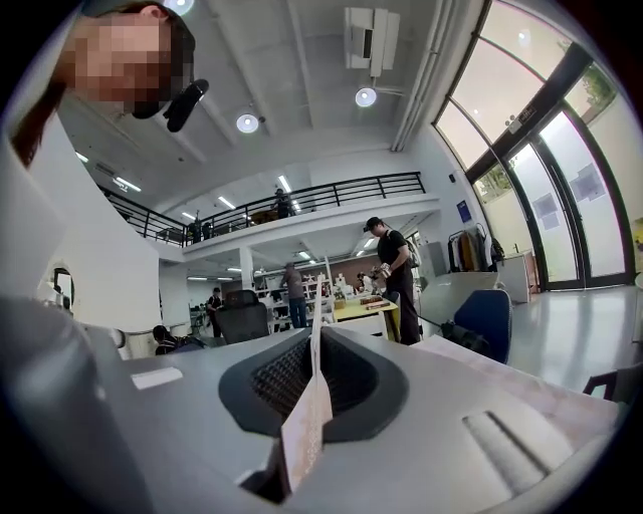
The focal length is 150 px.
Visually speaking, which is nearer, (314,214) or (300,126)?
(314,214)

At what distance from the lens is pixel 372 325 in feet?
2.64

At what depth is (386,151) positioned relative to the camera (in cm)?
420.8

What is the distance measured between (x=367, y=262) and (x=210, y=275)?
7873mm

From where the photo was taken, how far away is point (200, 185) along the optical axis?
14.545ft

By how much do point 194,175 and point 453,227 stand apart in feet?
28.29

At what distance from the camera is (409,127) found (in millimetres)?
3114

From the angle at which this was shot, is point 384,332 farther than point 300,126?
No

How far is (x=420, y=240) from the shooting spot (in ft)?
15.43

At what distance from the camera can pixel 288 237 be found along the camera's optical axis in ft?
12.23

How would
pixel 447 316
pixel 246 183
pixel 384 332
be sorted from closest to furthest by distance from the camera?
1. pixel 384 332
2. pixel 447 316
3. pixel 246 183

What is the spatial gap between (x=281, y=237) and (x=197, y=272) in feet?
16.99

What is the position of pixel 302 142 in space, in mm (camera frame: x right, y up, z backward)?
(-593, 3689, -4294)

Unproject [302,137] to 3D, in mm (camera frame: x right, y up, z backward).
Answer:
(-601, 3907, -4290)

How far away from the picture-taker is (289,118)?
3839 millimetres

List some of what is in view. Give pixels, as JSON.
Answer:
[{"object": "card", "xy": [306, 423]}]

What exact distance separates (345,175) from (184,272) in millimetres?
7081

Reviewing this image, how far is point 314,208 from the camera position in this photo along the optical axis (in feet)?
13.54
